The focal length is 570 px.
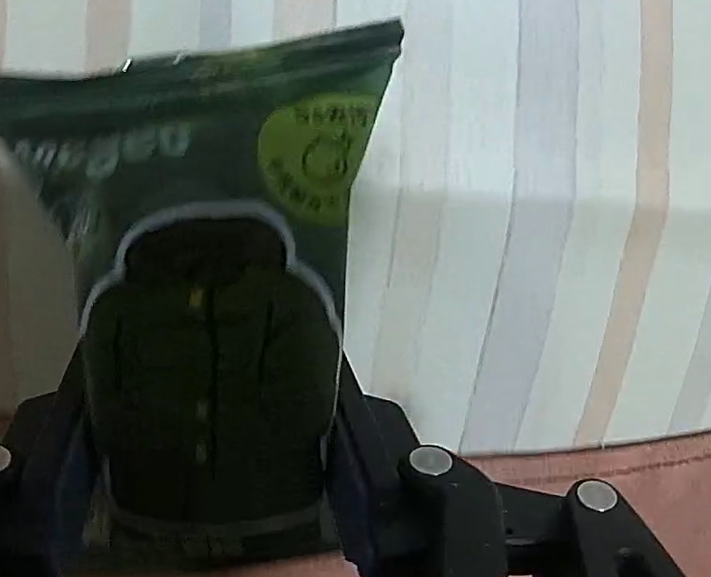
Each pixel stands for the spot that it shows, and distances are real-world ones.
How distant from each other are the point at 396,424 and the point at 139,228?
50 mm

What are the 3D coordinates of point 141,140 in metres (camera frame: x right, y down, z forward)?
(-0.026, -0.019, 0.067)

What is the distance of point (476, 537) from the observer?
0.066 meters

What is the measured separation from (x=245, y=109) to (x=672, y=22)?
139mm

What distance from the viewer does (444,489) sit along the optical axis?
7.4cm

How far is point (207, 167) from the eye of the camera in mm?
69

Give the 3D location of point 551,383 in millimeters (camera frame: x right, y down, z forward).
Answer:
(59, 29, 164)

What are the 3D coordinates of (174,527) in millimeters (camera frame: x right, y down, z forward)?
(-25, 37, 79)

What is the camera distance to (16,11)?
110 mm

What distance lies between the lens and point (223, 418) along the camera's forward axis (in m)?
0.078

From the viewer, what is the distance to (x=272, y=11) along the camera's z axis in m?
0.121

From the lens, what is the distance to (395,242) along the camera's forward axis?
0.469 feet

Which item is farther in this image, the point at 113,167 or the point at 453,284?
the point at 453,284

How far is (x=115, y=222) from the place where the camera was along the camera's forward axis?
68 mm

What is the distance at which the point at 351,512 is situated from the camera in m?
0.079

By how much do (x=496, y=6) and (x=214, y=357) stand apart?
109 millimetres

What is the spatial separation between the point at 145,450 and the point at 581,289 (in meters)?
0.124

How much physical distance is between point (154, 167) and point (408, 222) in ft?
0.274

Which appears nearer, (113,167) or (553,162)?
(113,167)

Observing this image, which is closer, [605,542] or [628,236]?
[605,542]

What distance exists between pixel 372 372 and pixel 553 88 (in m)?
0.087
